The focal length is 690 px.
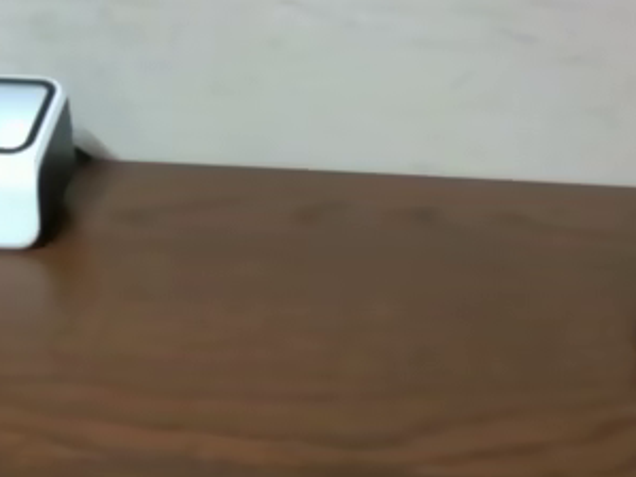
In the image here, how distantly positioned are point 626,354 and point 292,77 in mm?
323

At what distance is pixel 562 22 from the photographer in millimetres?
544

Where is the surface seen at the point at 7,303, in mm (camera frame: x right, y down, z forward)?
(-190, 40, 416)

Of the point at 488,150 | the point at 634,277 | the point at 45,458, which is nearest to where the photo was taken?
the point at 45,458

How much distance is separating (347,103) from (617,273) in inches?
9.71

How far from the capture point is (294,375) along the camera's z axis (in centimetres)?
37.4

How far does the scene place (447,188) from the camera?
60.3cm

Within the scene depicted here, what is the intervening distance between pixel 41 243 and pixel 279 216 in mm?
176

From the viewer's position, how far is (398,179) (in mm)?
615

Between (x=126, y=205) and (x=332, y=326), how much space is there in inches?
8.53

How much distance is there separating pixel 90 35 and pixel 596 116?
416 mm

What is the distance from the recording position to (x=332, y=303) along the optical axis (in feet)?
1.437

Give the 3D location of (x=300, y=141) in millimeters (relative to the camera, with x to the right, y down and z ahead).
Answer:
(-15, -82, 593)

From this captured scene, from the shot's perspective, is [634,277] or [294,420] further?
[634,277]

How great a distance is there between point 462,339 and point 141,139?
334 millimetres

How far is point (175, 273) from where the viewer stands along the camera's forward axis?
458mm

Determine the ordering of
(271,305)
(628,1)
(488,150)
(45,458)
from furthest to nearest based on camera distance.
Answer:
(488,150)
(628,1)
(271,305)
(45,458)

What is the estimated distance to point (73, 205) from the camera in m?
0.537

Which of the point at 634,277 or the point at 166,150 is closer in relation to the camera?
the point at 634,277

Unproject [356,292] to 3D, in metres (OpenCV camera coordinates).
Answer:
(0.025, 0.036, 0.450)

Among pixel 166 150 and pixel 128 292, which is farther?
pixel 166 150

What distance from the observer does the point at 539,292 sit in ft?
1.519

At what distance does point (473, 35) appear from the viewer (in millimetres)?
548
